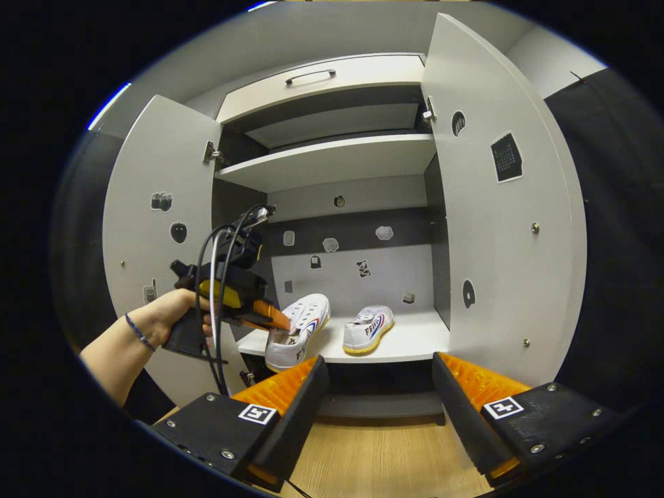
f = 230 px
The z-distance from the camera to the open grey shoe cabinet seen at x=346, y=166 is fifty-three centimetres.
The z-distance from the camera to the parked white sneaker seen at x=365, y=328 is forty-three centimetres.
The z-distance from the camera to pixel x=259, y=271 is sixty-seven centimetres.
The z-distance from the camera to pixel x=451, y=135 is twenty-five centimetres.
